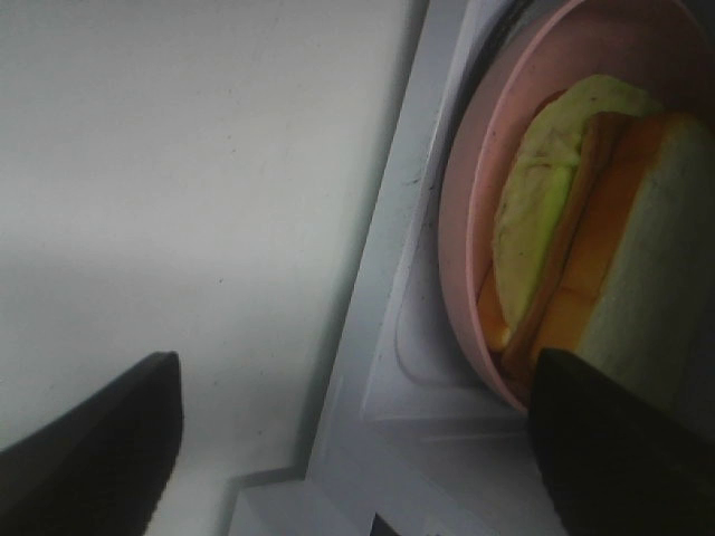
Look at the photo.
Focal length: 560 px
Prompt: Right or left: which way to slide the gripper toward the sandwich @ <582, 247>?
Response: I'd say right.

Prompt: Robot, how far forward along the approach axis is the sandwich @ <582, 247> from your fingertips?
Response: Approximately 0.134 meters.

